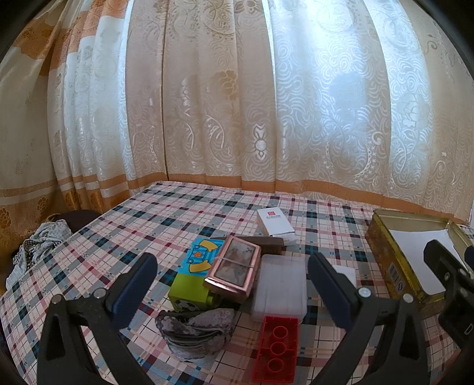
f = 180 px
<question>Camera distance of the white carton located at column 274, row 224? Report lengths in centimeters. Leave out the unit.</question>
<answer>26.8</answer>
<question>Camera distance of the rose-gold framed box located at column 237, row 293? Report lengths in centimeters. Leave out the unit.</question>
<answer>14.7</answer>
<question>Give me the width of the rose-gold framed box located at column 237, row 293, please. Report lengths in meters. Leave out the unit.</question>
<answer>0.044</answer>
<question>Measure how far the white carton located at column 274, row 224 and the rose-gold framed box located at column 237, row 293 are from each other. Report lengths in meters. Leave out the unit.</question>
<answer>0.143</answer>
